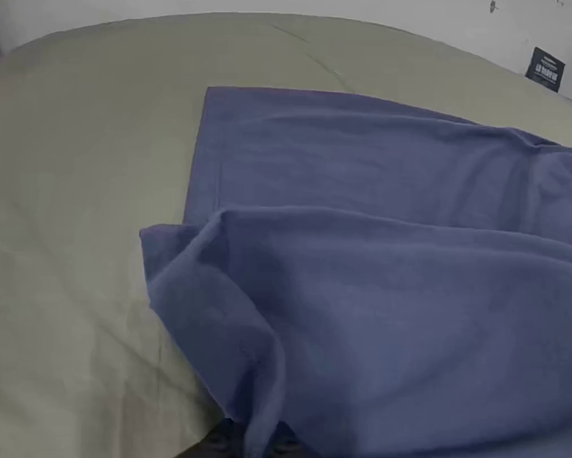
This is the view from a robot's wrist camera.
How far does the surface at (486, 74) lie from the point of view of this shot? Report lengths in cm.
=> 60.1cm
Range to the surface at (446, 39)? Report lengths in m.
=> 0.845m
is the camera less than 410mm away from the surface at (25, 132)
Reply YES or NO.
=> YES
